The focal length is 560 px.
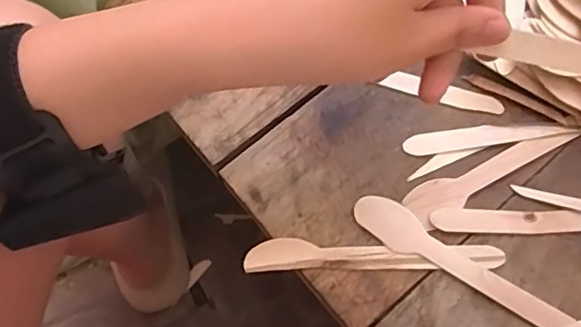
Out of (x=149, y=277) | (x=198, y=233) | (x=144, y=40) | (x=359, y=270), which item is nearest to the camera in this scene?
(x=144, y=40)

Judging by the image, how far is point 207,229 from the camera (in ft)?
2.521

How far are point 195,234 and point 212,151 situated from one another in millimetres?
417

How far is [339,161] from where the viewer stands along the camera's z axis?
362 millimetres

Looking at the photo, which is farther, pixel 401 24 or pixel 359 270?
pixel 359 270

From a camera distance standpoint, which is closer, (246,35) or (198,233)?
(246,35)

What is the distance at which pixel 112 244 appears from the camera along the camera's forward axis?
18.20 inches

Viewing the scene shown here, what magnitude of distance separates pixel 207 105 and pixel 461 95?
17.3cm

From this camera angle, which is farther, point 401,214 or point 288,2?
point 401,214

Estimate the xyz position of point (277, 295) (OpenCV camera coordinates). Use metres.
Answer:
(-0.016, 0.166, 0.704)

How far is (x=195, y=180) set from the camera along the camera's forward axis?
0.768 m

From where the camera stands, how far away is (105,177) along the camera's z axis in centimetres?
26.8

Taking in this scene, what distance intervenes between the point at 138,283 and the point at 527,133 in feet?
1.537

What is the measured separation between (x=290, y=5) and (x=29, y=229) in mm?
166

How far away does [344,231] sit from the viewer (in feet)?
1.135

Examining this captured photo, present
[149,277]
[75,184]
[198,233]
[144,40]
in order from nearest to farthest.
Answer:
[144,40]
[75,184]
[149,277]
[198,233]

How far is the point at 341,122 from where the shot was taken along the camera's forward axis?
369 millimetres

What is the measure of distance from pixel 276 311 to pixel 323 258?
1.289ft

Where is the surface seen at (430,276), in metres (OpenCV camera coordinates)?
(0.084, 0.068, 0.336)

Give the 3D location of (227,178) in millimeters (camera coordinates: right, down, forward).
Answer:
(-41, 10, 362)

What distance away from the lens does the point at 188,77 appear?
229mm

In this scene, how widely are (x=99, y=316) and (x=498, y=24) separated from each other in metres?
0.638

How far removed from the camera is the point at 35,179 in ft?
0.783
